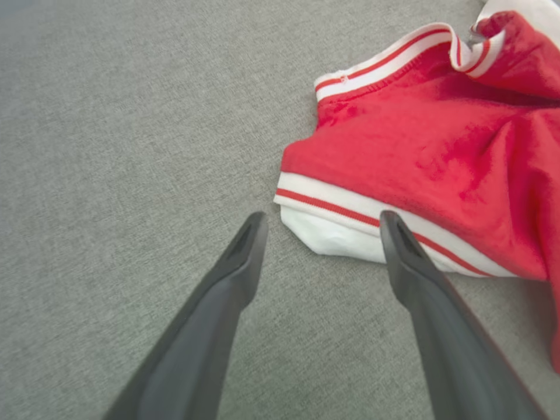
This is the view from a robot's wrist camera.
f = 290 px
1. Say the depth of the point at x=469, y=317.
about 60 mm
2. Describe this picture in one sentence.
Two dark gripper fingers reach over a grey fabric-like surface toward a crumpled piece of red cloth with white, red-striped bands.
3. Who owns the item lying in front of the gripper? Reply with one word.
Unknown
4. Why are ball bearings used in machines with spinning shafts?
They reduce friction so the shaft can turn smoothly with less wear.
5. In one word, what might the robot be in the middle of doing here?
Unclear
